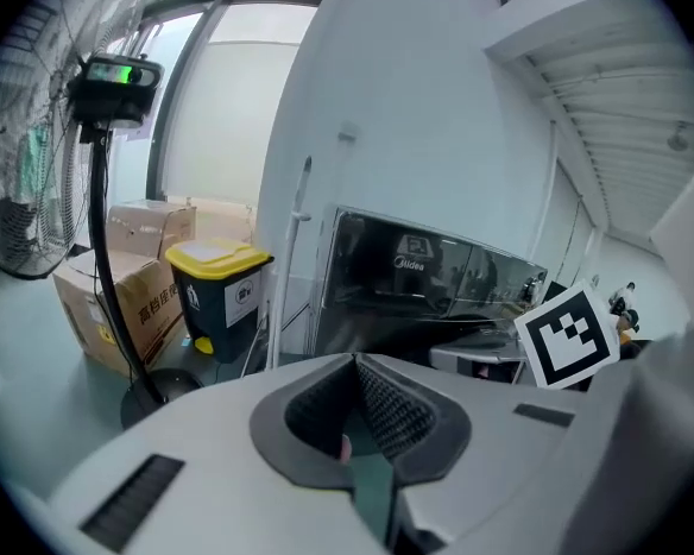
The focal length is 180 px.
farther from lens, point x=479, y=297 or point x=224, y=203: point x=224, y=203
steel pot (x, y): No steel pot in this image.
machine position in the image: x=431, y=279
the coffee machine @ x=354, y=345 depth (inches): No coffee machine in this image.
